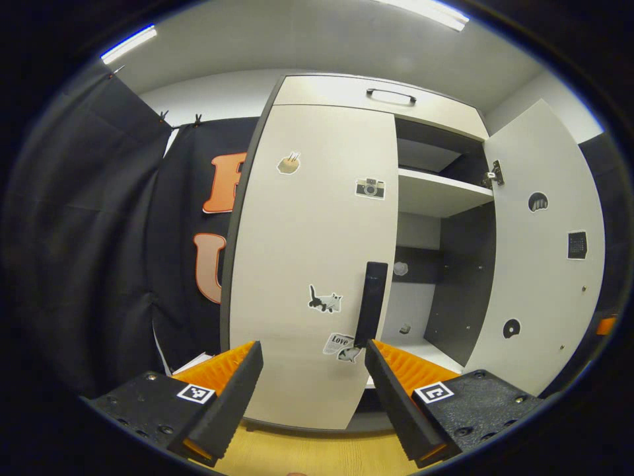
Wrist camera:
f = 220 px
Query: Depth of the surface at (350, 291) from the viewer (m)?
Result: approx. 0.313 metres
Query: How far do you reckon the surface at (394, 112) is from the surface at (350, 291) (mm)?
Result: approx. 418 millimetres
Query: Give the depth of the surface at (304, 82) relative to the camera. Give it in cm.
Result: approx. 37.6 centimetres
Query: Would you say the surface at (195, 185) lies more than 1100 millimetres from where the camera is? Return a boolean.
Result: false
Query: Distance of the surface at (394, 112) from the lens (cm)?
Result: approx. 35.4 centimetres
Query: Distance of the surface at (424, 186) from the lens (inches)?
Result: approx. 14.9 inches
